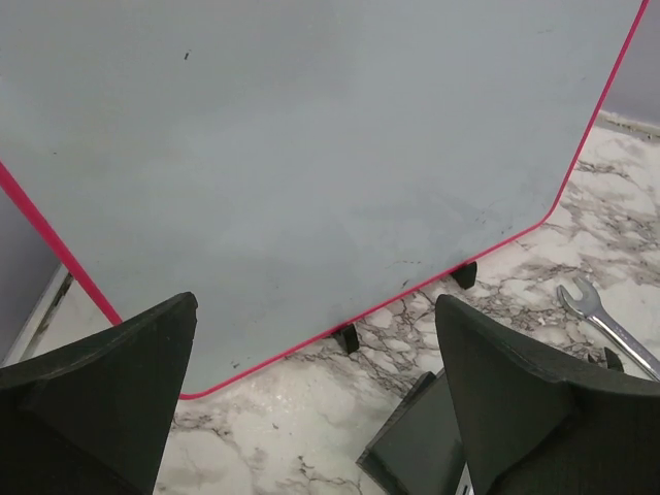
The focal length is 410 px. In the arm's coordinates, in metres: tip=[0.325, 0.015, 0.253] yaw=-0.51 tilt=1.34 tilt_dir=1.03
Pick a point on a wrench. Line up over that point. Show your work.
Wrench: at (588, 308)
Going straight down, the gripper lands at: (291, 392)
Offset right in the picture ≈ 0.309 m
Offset up in the picture ≈ 0.088 m
Picture right, in the arm's axes = (cos(yaw), sin(yaw)) = (cos(-0.51), sin(-0.51)) = (0.873, -0.488)
Picture up, in the arm's axes = (-sin(yaw), cos(yaw)) = (0.488, 0.873)
Move = offset right × picture right + offset up × picture up = 0.309 × (0.873, -0.488) + 0.088 × (0.488, 0.873) = (0.313, -0.074) m
Goal = tip + move = (0.325, 0.015) + (0.313, -0.074) = (0.638, -0.059) m
Length of the move = √(0.313² + (-0.074)²) = 0.322 m
Lined up before moving (within 0.02 m)? 0.322 ≥ 0.02, so no
